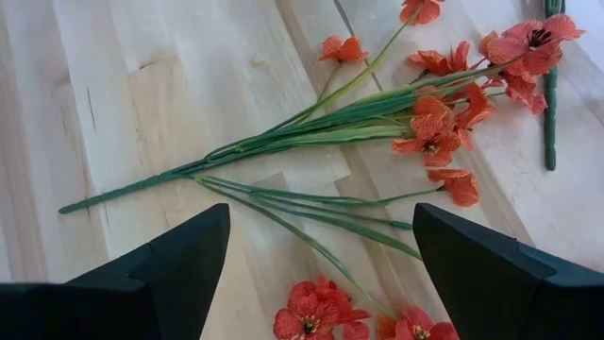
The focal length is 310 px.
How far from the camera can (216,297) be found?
0.200 meters

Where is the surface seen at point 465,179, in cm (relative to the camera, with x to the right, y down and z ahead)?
(9.9, 0.8, 18.4)

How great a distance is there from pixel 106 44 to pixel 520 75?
0.994 ft

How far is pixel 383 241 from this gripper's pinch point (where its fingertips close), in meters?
0.103

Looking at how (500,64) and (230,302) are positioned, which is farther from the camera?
(230,302)

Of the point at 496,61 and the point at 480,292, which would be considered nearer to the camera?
the point at 480,292

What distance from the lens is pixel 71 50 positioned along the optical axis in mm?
254

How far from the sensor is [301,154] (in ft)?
0.711

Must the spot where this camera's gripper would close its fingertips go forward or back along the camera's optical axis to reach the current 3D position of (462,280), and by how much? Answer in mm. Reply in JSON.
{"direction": "back", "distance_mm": 28}

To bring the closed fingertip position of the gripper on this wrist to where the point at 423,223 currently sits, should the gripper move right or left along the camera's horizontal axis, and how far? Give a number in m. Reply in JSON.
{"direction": "right", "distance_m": 0.030}

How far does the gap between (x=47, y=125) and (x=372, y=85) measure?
254 millimetres

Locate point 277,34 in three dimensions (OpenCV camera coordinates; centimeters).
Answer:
(-1.8, -10.4, 24.2)

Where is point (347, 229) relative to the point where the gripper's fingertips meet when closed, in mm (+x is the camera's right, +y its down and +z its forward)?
(20, 23, 92)

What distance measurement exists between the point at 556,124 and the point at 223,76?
0.786ft

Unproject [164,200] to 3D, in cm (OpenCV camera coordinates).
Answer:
(-9.7, 2.4, 21.8)

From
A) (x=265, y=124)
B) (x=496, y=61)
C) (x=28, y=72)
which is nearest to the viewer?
(x=496, y=61)

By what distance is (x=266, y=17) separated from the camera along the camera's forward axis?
24.7 cm

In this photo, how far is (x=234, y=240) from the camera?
207mm

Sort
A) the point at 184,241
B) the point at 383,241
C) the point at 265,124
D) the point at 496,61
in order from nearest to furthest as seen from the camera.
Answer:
the point at 184,241 < the point at 496,61 < the point at 383,241 < the point at 265,124

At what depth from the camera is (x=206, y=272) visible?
8.4 cm

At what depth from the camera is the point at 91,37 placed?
0.840ft

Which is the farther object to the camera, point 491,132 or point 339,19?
point 339,19

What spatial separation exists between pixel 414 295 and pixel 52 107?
0.303m

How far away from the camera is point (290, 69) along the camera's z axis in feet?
0.767

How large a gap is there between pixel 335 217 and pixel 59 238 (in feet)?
0.645

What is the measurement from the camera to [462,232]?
8.1 cm

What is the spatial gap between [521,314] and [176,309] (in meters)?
0.074
